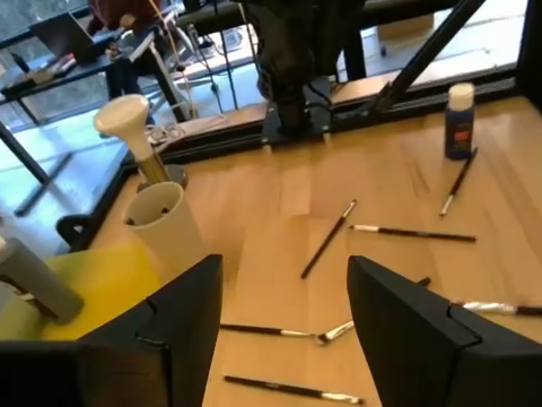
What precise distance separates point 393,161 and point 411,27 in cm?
260.3

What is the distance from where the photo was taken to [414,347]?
7.1cm

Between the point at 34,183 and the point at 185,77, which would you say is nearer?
the point at 185,77

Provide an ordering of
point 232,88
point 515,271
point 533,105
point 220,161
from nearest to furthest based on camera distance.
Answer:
point 515,271, point 533,105, point 220,161, point 232,88

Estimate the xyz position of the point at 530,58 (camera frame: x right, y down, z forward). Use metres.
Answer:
(0.368, -0.207, 0.539)

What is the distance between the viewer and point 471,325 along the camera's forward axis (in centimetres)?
6.7

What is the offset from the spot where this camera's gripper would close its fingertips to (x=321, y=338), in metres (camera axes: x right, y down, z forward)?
(0.047, 0.118, 0.266)

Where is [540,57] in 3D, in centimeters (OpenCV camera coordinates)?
(37.5, -20.4, 53.0)

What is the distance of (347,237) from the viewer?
0.47 m

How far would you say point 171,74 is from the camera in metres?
2.17

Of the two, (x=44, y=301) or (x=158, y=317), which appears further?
(x=44, y=301)

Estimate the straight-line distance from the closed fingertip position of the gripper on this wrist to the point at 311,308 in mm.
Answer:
317

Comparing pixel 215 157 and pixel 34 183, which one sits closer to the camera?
pixel 215 157

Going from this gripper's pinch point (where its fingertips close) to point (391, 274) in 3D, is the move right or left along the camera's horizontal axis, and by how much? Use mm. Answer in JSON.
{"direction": "right", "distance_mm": 26}

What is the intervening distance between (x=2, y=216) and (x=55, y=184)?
43.6 centimetres

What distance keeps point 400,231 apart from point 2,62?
4.22 m

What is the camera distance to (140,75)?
1.99 meters

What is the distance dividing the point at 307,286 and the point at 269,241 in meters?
0.10

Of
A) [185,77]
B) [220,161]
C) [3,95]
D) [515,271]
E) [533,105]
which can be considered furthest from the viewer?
[185,77]

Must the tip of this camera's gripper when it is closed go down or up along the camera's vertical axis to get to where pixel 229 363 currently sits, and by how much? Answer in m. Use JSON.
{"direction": "down", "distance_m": 0.151}

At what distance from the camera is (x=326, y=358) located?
362 millimetres

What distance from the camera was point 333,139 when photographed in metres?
0.64

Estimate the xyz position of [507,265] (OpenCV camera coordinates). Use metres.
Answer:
(0.241, 0.063, 0.384)

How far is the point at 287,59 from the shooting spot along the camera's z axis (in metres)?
0.55

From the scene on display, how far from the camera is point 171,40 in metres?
2.15

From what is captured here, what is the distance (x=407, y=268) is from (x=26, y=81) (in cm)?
219.6

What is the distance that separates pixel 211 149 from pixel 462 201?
1.420ft
